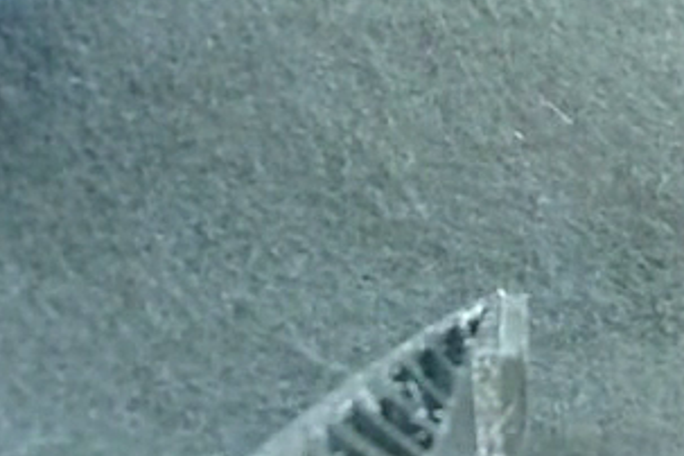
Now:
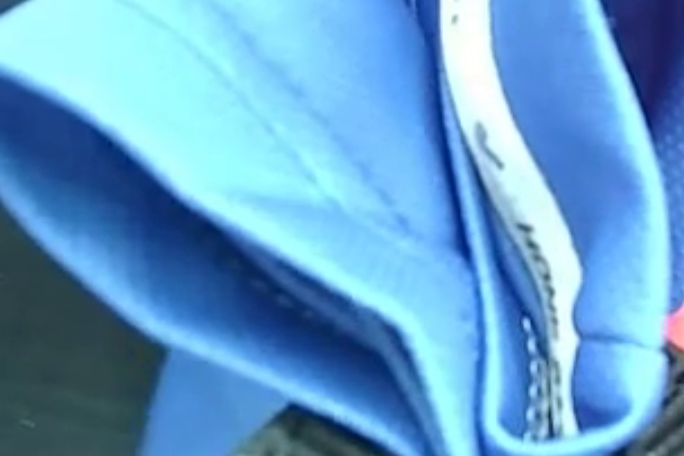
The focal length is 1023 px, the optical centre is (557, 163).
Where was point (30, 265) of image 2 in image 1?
out of view
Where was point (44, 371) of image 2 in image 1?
out of view
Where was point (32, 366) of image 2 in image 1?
out of view
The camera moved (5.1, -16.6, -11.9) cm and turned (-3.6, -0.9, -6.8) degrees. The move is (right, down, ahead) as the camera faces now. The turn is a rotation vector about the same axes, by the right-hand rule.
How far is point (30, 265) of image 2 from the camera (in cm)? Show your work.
In image 1: out of view, so can't triangulate
Depth ≈ 25.7 cm
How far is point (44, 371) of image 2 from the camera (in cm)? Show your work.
In image 1: out of view, so can't triangulate
Depth ≈ 25.6 cm
